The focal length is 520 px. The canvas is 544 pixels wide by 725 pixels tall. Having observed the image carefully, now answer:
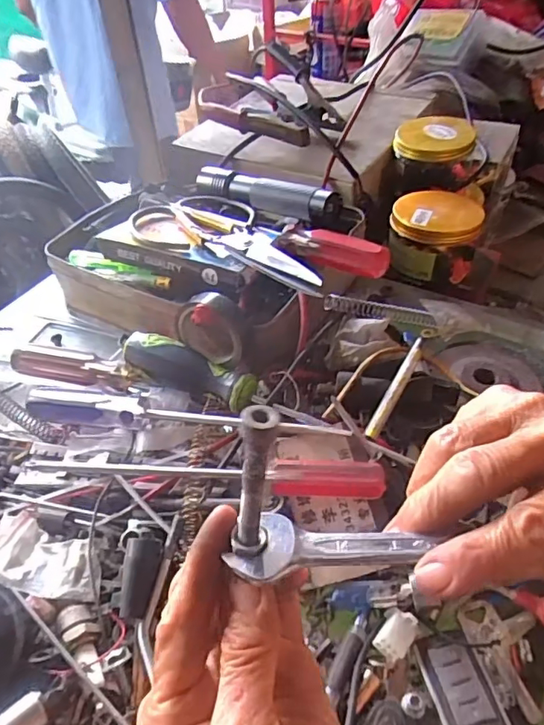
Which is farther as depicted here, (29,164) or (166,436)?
(29,164)

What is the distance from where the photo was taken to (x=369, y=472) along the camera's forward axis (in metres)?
0.304

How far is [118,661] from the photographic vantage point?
26.9cm

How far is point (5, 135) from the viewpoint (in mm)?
2035

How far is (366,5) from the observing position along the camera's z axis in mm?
1140

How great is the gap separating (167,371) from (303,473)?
130 mm

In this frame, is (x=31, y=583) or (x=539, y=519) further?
(x=31, y=583)

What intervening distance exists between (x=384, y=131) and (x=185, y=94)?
2.089m

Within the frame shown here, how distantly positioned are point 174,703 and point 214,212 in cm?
40.4

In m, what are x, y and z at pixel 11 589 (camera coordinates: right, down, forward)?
(-0.141, 0.123, 0.284)

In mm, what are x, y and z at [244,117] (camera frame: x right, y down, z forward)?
(-30, -264, 564)

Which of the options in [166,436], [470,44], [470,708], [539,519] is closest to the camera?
[539,519]

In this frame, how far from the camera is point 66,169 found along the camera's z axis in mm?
2152

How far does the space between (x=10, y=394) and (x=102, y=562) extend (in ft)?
0.572

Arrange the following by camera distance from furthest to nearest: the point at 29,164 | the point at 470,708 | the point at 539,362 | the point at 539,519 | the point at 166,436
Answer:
the point at 29,164
the point at 539,362
the point at 166,436
the point at 470,708
the point at 539,519

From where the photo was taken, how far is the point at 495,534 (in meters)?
0.187

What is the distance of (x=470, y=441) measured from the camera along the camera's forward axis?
0.698ft

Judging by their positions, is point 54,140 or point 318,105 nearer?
point 318,105

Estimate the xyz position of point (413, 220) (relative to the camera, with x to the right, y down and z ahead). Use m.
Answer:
(0.132, -0.132, 0.487)

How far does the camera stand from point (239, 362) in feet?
1.280

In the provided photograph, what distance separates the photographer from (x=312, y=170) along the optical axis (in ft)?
1.820

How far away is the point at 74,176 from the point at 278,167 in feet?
6.190

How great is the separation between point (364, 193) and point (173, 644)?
45.4cm
